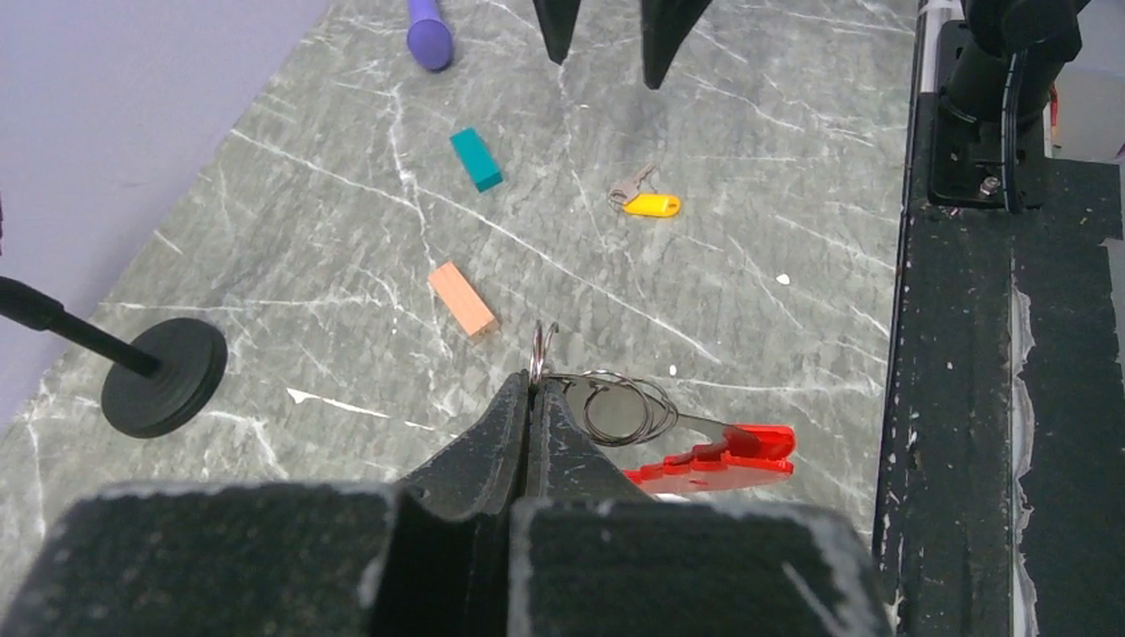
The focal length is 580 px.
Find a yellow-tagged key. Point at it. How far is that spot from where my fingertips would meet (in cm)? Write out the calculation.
Where the fingertips would meet: at (537, 389), depth ≈ 14.9 cm
Yellow-tagged key: at (650, 205), depth ≈ 47.2 cm
Ahead = object depth − fingertip depth = 47.2 − 14.9 = 32.3 cm
Right of the fingertips ≈ 8.0 cm
Down from the fingertips ≈ -11.4 cm
Straight-line distance = √(ahead² + right² + down²) = √(32.3² + 8.0² + (-11.4)²) = 35.2 cm
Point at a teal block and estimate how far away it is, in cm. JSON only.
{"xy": [478, 162], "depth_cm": 53.0}
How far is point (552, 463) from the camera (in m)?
0.089
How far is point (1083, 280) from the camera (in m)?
0.362
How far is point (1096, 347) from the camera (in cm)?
34.1
